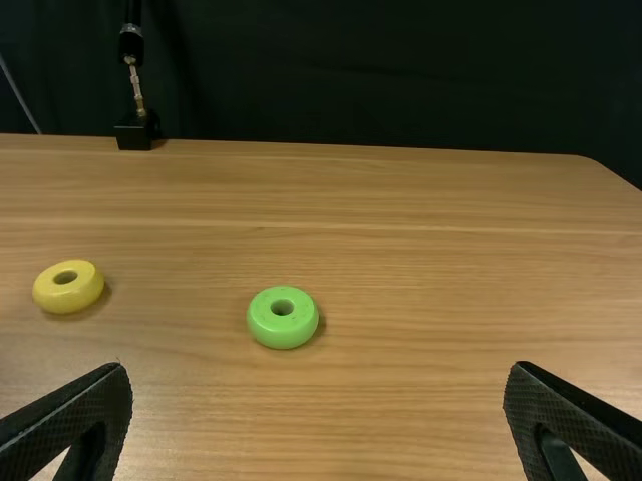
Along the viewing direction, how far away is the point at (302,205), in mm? 446
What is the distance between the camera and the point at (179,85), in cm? 64
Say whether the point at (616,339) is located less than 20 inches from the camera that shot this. yes
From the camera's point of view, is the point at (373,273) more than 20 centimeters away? yes
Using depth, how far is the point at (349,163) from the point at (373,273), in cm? 23
